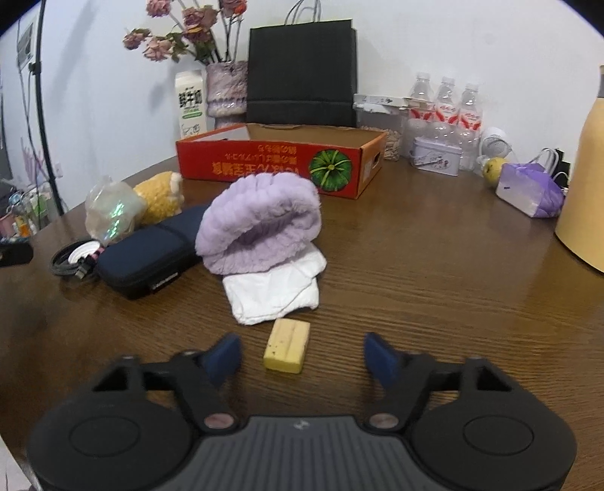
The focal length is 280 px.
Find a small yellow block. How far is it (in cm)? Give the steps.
Location: (286, 348)
Endpoints: (268, 341), (305, 349)
Apparent span = sqrt((305 - 268)^2 + (349 - 341)^2) = 38 px
Actual span ≈ 2.2 cm
Depth = focal length * actual span / apparent span = 280 * 2.2 / 38 = 16.2 cm
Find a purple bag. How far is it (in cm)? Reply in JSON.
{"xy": [525, 184], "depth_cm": 35.3}
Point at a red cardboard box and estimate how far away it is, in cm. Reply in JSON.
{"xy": [340, 159], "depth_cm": 33.2}
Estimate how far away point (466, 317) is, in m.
0.18
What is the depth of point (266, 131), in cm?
57.7
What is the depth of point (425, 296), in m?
0.20
